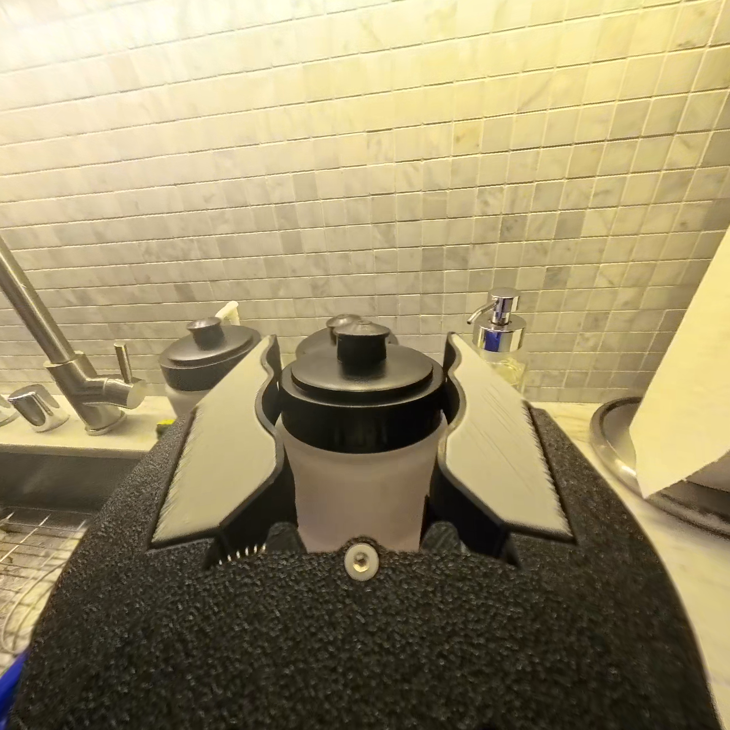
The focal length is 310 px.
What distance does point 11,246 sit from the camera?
42.3 centimetres

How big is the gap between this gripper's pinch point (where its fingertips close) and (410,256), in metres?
0.243

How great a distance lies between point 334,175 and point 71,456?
1.783ft

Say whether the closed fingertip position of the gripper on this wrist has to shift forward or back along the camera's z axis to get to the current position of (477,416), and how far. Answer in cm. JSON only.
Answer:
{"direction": "back", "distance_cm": 6.5}

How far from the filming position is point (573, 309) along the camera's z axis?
1.204 feet

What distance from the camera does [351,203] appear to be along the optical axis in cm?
34.0

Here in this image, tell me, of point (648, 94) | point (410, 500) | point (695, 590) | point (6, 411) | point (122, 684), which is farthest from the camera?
point (6, 411)

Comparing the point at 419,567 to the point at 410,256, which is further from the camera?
the point at 410,256

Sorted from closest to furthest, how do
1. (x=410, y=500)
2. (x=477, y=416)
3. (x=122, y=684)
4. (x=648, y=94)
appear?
(x=122, y=684) → (x=477, y=416) → (x=410, y=500) → (x=648, y=94)

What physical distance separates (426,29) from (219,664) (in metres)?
0.400

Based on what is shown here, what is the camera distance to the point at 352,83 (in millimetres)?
286

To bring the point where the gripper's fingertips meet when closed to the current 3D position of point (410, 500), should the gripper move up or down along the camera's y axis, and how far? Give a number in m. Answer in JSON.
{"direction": "down", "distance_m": 0.064}

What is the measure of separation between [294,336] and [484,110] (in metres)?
0.326

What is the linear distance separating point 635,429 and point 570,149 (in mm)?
301

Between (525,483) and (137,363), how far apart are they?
59.9 centimetres

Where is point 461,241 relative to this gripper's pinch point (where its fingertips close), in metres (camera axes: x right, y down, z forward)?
(0.108, -0.125, 0.192)

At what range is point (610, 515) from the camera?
63 millimetres

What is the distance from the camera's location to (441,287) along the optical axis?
375 mm

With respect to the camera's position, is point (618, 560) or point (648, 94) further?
point (648, 94)

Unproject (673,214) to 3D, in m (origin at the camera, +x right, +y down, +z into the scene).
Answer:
(0.308, -0.150, 0.306)

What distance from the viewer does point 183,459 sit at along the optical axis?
74 millimetres

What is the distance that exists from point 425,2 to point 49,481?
79.1cm

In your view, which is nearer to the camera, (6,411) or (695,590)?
(695,590)

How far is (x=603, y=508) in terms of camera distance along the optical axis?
0.064 meters

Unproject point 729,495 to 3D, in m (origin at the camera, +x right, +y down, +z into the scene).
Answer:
(0.335, 0.120, 0.282)

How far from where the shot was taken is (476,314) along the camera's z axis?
28.7 centimetres

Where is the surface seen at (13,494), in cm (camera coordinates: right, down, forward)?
(-62.1, 22.9, 54.1)
